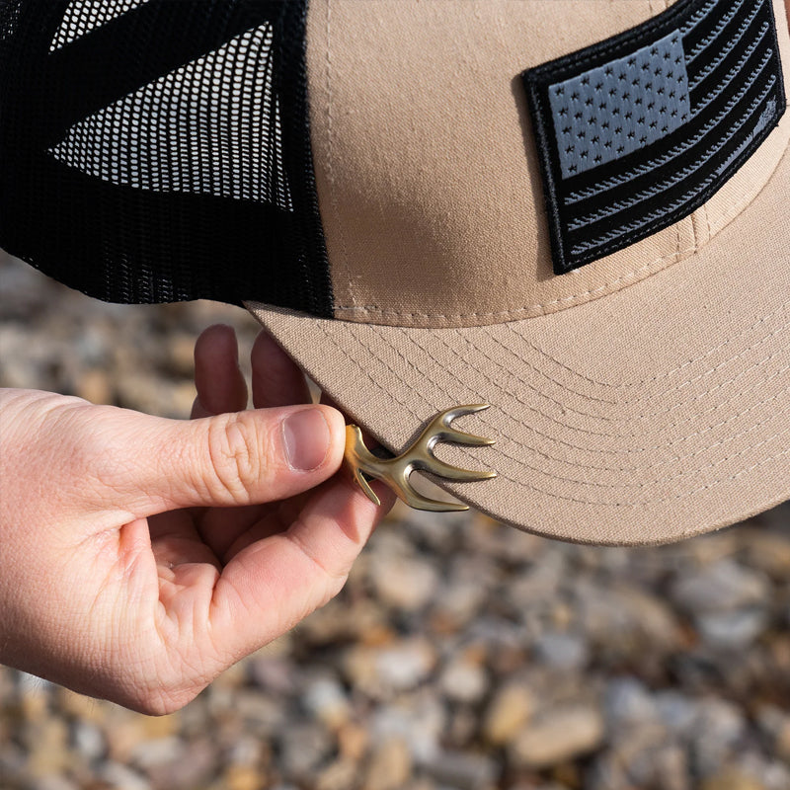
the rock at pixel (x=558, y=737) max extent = 0.041 m
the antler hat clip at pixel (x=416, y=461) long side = 0.039 m
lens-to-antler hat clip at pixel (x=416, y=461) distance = 0.408 m
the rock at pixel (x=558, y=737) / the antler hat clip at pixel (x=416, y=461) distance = 0.269 m
